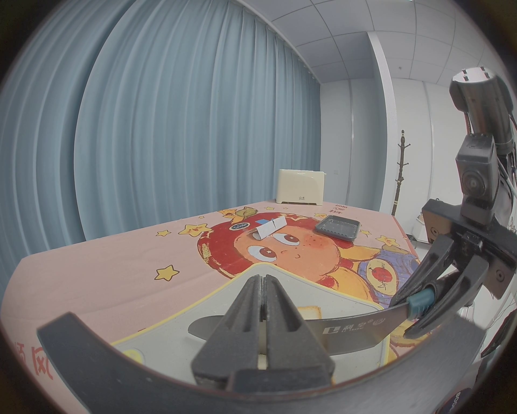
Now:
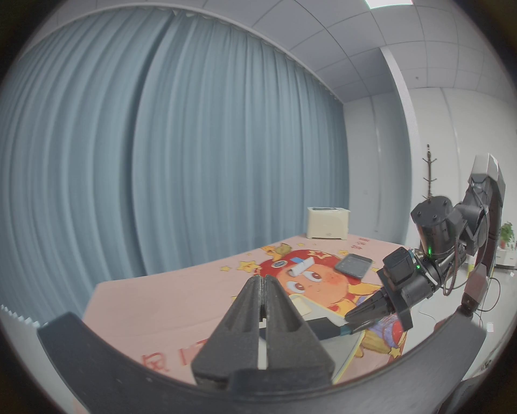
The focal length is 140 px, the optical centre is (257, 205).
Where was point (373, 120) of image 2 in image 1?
[349, 102]
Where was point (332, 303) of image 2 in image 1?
[322, 274]
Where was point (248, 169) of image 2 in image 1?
[211, 131]
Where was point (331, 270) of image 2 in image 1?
[311, 232]
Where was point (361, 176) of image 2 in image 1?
[332, 156]
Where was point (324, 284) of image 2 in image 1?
[304, 248]
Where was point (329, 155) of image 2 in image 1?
[301, 131]
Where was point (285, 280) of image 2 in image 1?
[246, 245]
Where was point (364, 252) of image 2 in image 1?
[346, 216]
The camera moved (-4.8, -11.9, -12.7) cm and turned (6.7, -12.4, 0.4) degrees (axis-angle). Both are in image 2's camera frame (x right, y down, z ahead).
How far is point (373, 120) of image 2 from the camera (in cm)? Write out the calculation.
Same point in image 1: (349, 102)
Lens distortion: too large to triangulate
Depth by eye: about 178.4 cm
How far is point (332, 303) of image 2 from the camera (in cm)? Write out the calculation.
Same point in image 1: (322, 274)
Lens distortion: too large to triangulate
Depth by eye: about 27.8 cm
